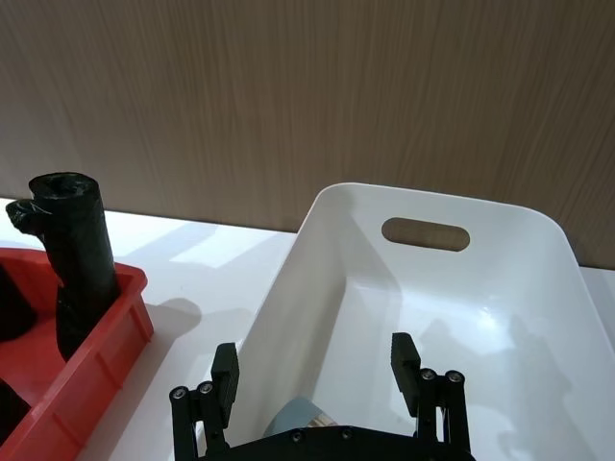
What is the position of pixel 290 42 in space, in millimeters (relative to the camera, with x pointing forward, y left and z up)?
(342, 14, 171)

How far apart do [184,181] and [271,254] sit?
14.2 cm

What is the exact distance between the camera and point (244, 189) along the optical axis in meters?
0.455

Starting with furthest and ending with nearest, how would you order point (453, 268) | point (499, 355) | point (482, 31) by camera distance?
point (453, 268) > point (499, 355) > point (482, 31)

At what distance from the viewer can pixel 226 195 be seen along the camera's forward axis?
1.532 ft

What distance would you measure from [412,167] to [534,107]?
0.119m

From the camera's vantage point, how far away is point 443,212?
1.089 ft

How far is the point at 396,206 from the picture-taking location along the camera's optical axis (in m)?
0.342

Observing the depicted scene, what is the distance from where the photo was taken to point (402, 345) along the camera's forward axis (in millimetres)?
153

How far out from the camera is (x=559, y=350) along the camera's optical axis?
10.05 inches

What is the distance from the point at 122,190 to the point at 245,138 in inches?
7.86

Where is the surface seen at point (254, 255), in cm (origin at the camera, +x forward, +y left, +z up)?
(44.5, 6.1, -2.9)

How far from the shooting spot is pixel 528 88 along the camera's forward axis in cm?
32.6

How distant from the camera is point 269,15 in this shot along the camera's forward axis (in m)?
0.332

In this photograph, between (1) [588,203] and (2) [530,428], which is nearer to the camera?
(2) [530,428]

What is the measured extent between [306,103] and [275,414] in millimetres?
280

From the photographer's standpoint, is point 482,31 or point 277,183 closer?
point 482,31

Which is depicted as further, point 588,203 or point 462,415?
point 588,203

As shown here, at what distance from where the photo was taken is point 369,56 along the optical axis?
1.104ft

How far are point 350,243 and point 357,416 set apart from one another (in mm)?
155

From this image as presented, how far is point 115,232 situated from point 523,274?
0.463 m

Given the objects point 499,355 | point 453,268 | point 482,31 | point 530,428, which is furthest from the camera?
point 453,268

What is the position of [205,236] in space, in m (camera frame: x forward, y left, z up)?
(0.477, 0.127, -0.007)
